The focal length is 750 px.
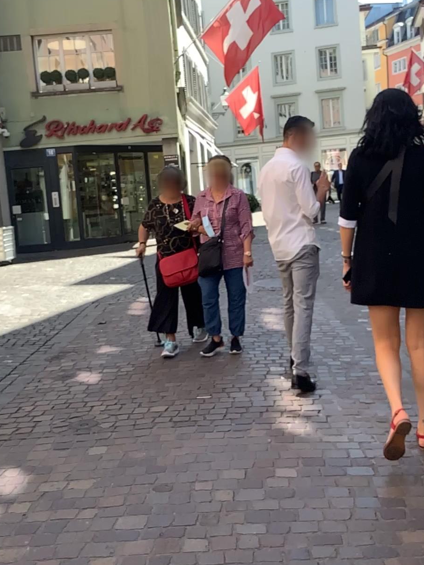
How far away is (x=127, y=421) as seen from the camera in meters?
4.32

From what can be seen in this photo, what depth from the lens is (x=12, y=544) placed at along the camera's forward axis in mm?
2919

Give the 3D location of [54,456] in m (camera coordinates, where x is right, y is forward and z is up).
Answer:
(-0.80, 3.85, -0.88)

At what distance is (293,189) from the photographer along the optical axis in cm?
483

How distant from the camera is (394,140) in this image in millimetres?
3404

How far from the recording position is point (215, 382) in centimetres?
501

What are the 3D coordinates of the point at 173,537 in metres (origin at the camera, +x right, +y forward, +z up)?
(-0.14, 2.87, -0.96)

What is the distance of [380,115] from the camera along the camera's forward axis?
3.42 m

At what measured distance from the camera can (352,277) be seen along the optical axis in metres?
3.65

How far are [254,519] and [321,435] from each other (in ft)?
3.29

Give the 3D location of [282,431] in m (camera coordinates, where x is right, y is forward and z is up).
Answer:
(0.37, 3.97, -0.78)

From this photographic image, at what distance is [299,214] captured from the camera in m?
4.83

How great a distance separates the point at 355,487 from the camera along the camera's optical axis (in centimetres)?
323
